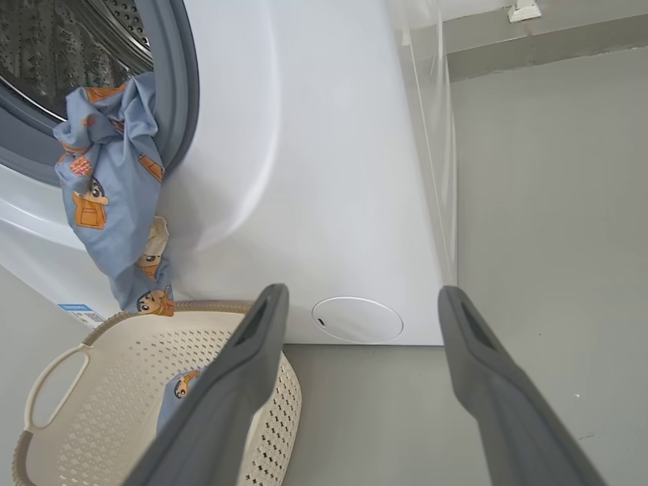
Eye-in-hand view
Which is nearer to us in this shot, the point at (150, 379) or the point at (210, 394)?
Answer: the point at (210, 394)
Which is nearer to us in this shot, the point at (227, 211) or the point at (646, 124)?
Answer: the point at (227, 211)
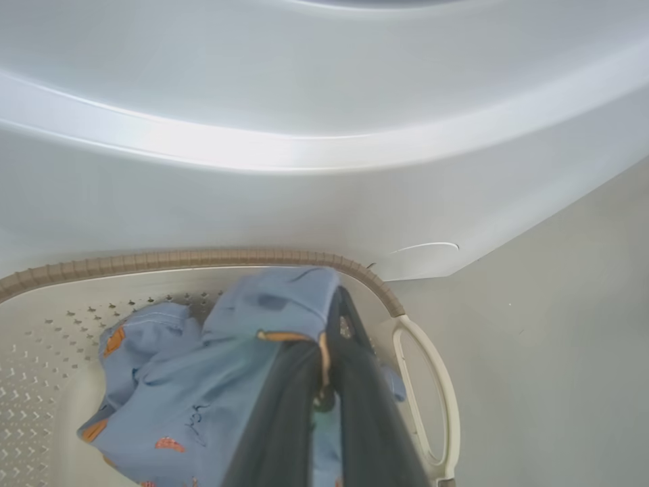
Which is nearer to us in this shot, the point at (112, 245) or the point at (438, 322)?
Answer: the point at (112, 245)
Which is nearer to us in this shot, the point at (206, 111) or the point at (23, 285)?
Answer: the point at (206, 111)
